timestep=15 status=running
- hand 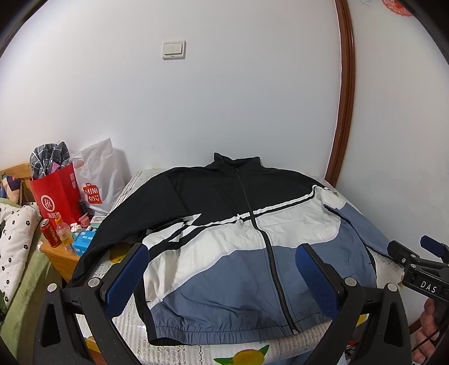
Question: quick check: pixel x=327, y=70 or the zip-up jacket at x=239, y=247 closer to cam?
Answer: zip-up jacket at x=239, y=247

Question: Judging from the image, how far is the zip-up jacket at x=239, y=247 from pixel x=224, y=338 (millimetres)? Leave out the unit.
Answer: 187

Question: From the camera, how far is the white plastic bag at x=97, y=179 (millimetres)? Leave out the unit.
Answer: 549

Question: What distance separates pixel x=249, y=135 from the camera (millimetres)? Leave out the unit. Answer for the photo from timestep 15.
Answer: 683

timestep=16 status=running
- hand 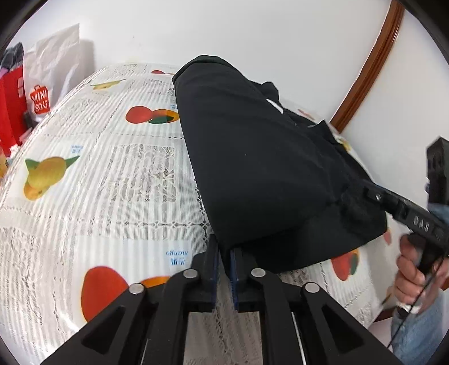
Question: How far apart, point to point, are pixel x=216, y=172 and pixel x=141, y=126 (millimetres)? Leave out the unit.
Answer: 146

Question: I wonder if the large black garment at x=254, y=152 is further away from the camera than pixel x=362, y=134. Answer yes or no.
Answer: No.

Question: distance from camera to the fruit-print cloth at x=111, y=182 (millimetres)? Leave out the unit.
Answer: 136

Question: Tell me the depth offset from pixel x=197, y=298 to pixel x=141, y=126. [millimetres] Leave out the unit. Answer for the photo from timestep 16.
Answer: 137

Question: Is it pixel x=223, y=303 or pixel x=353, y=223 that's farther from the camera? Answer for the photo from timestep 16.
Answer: pixel x=353, y=223

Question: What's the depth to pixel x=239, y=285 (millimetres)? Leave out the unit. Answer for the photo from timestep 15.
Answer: 253

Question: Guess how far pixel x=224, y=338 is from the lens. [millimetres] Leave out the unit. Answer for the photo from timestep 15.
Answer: 162

